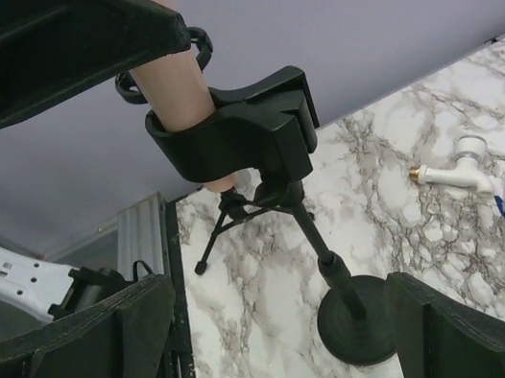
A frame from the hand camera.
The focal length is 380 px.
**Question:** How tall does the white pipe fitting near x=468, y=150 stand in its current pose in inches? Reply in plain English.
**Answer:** It's 1.4 inches tall.

